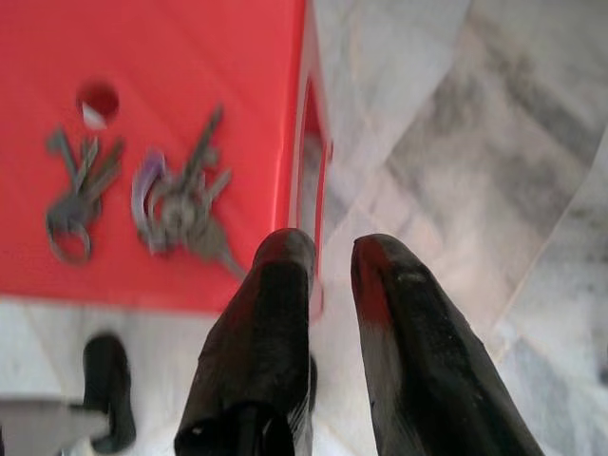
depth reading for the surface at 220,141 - 24.6 cm
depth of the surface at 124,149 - 24.8 cm
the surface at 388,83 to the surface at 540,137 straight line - 29.5 cm
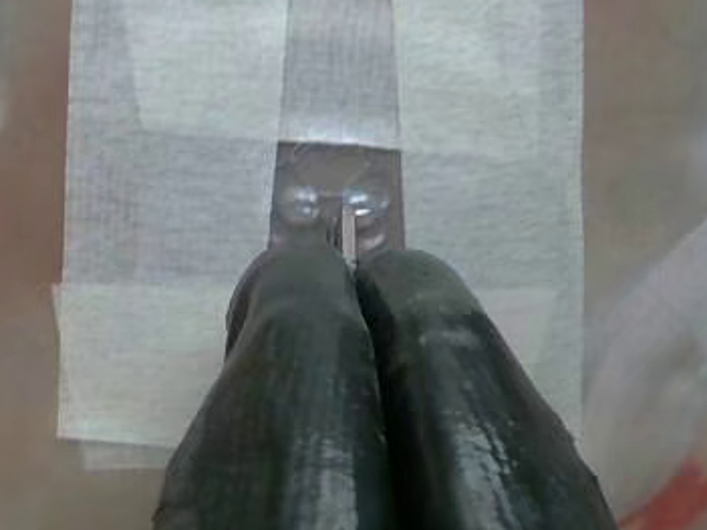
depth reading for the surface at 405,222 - 14.4 cm
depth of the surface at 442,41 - 14.2 cm
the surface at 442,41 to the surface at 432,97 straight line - 1.0 cm
